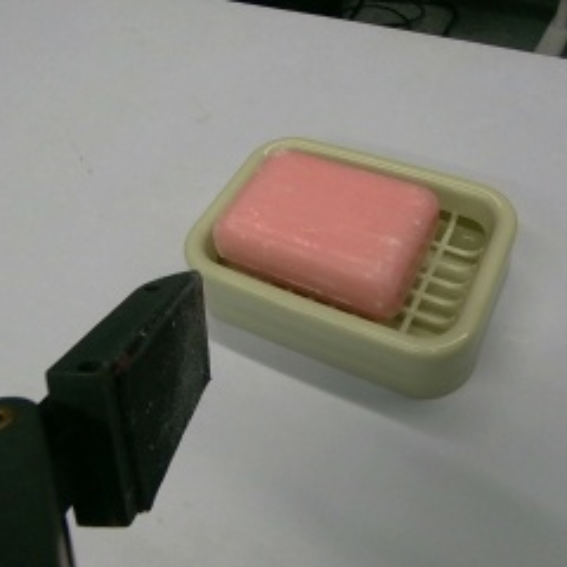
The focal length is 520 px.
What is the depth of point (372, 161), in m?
0.23
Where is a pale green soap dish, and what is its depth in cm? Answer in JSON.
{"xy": [414, 353], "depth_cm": 17.3}
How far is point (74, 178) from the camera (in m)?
0.29
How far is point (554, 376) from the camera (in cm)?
19.7
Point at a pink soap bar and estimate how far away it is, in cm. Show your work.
Position in the image: (327, 225)
Edge pixels: (238, 195), (422, 262)
Size in the image = √((422 − 238)² + (262 − 195)²) = 196 px
True size ≈ 7.6 cm
Distance from the camera = focal length × true size / size in the image = 520 × 7.6 / 196 = 20.2 cm
